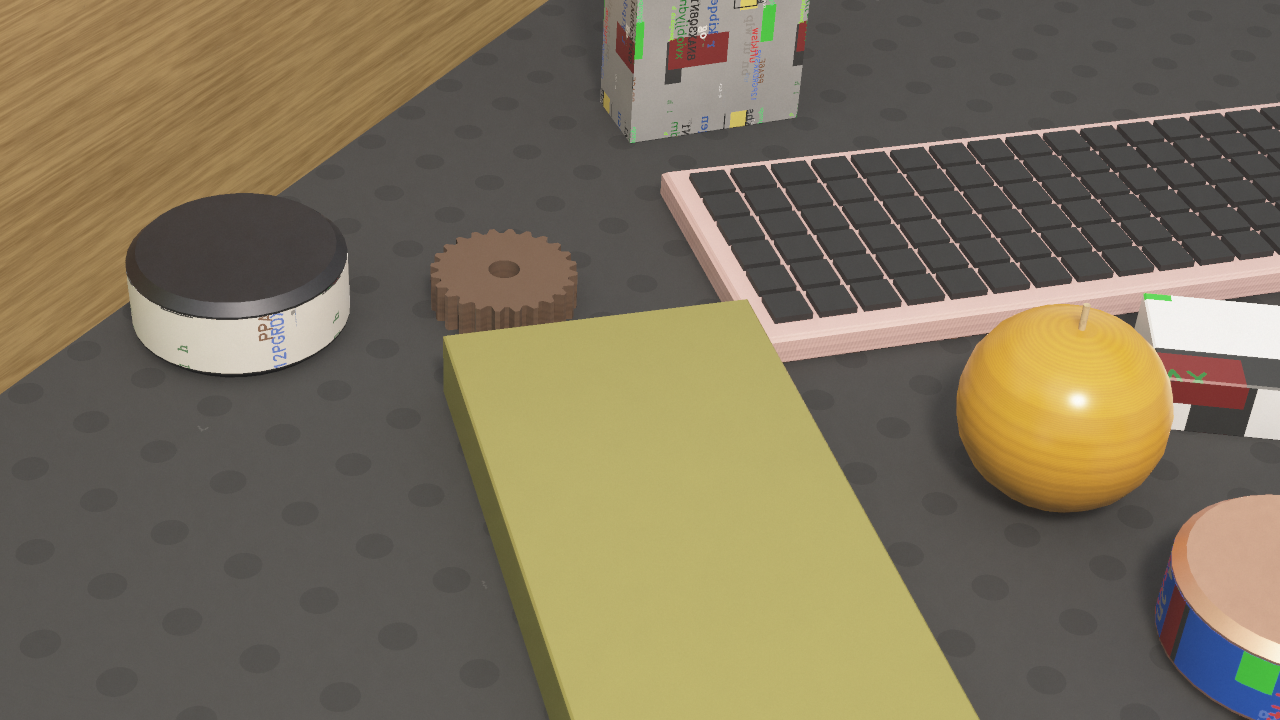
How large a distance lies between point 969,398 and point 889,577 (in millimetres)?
86

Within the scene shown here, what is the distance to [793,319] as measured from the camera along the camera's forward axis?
776 millimetres

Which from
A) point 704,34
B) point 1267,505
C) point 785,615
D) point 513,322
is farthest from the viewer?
point 704,34

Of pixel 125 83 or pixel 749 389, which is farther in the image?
pixel 125 83

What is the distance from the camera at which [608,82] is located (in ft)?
3.02

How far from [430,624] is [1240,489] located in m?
0.30

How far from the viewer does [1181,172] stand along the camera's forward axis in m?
0.88

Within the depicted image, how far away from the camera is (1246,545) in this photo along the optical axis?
0.65m

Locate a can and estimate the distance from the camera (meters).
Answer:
[238, 284], 0.742 meters

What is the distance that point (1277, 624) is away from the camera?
24.46 inches

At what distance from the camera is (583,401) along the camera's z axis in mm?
707

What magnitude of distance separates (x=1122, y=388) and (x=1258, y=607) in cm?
8.8

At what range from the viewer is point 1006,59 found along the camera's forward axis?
0.99m

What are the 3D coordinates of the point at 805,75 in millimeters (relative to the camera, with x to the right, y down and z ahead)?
(82, -141, 970)

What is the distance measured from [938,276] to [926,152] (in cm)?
9.8

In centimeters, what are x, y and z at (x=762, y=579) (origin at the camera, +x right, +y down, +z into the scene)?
(4.0, 7.1, 63.7)

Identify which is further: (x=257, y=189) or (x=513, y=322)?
(x=257, y=189)

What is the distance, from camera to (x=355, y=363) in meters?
0.76
